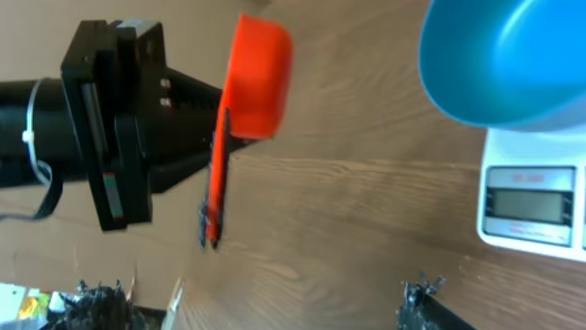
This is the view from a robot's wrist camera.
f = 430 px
> Mirror this picture across its vertical midline: is the display near column 537, row 206 now right or left of centre?
left
> Is it true that the display near column 537, row 206 is anywhere but the left half of the image?
yes
> If the left and right halves of the photo were swapped, would the part of the blue bowl near column 556, row 4 end up in the left half?
yes
> Suppose a depth sensor's output is colored so far things are bright and near things are dark. Which of the orange scoop near column 252, row 103 or the display near column 537, row 206 shows up darker?
the orange scoop
> With pixel columns counted from the left edge, is the centre column minus the blue bowl near column 556, row 4's column positive or negative?
negative
